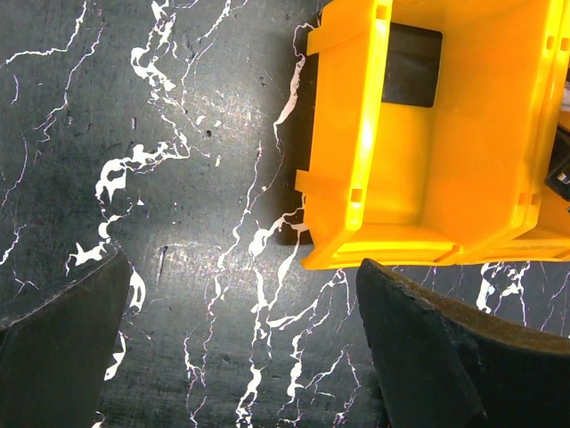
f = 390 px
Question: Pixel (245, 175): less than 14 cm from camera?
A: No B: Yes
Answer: A: No

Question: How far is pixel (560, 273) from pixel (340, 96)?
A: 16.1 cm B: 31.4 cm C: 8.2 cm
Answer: B: 31.4 cm

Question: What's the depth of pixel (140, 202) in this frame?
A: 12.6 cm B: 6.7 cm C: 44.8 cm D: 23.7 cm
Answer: D: 23.7 cm

